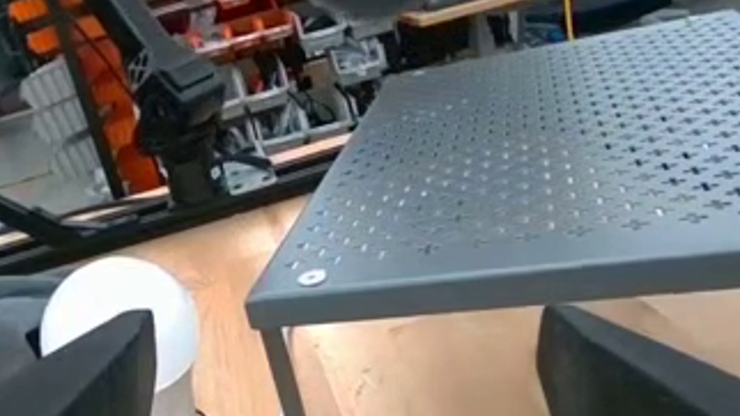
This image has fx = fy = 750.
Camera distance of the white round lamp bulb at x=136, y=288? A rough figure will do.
0.26 meters.

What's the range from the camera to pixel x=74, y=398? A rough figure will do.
0.07 meters.

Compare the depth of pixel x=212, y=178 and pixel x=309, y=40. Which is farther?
Pixel x=309, y=40.

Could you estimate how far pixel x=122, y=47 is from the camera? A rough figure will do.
0.72 meters.

